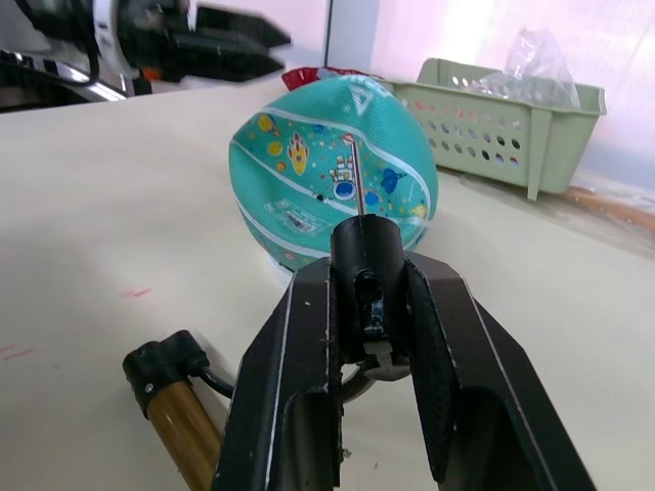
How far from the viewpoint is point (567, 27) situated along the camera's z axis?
2.124 ft

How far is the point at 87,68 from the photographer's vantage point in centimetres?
27.7

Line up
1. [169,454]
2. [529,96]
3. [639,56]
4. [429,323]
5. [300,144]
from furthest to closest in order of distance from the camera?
[639,56] > [529,96] > [300,144] > [169,454] > [429,323]

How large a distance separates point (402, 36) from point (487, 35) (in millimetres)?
189

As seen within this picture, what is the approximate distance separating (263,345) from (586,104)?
67.3 cm

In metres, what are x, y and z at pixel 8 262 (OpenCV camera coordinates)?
(-0.268, 0.017, 0.325)

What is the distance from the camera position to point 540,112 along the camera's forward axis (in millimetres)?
450

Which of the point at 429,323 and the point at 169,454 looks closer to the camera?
the point at 429,323

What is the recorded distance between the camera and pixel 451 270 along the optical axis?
0.270 ft

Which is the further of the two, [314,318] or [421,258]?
[421,258]

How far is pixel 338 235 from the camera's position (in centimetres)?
8.9

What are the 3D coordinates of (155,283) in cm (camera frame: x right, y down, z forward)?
(-14.3, 3.4, 32.3)

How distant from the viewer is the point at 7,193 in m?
0.411

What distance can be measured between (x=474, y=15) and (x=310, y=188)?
64.5 centimetres

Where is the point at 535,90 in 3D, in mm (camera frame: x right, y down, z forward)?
(256, -189, 489)

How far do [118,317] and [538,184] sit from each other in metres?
0.472

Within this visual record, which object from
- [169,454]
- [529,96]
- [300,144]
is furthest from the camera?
[529,96]

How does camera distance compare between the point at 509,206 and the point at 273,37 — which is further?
the point at 509,206

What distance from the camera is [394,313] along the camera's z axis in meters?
0.079

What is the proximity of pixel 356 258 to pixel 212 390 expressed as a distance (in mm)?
205

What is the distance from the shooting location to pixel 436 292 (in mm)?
74

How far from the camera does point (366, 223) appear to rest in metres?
0.085

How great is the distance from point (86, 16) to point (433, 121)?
0.394 m
